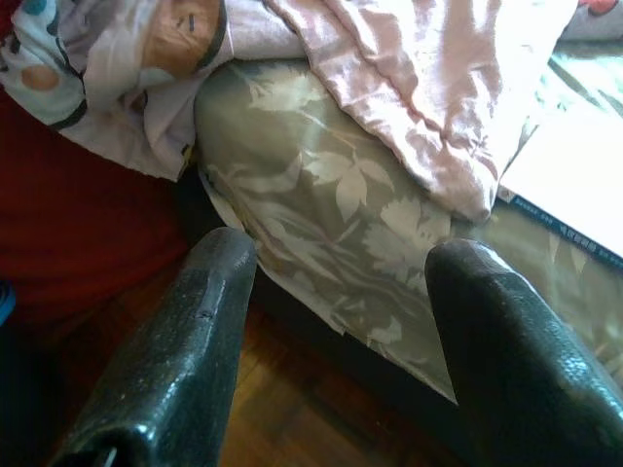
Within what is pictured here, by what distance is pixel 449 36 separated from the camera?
411 mm

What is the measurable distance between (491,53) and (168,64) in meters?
0.304

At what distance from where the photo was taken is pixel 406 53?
38.6 centimetres

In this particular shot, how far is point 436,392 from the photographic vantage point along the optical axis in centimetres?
47.7

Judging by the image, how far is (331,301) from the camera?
484 millimetres

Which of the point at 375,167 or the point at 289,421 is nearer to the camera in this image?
the point at 375,167

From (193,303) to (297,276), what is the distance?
421mm

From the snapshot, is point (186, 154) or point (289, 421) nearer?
point (186, 154)

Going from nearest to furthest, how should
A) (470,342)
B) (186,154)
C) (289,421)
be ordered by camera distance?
(470,342)
(186,154)
(289,421)

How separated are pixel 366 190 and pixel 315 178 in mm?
50

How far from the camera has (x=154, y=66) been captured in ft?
1.183

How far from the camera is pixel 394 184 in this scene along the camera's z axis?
0.356 meters

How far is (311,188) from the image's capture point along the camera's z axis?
15.03 inches

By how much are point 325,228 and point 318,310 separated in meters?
0.154

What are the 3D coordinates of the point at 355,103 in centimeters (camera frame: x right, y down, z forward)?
(4.1, -12.4, 37.4)

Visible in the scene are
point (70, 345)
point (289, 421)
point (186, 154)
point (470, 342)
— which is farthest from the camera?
point (70, 345)

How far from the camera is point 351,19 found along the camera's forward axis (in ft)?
1.285

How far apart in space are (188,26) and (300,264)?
26.7cm

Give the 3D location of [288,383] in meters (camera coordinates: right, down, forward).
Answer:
(-0.040, 0.250, 0.661)

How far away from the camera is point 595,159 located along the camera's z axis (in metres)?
0.372

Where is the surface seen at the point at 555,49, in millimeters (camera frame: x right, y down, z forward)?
(309, -236, 497)

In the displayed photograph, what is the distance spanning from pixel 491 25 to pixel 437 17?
0.195 ft

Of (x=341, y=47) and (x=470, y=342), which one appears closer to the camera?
(x=470, y=342)
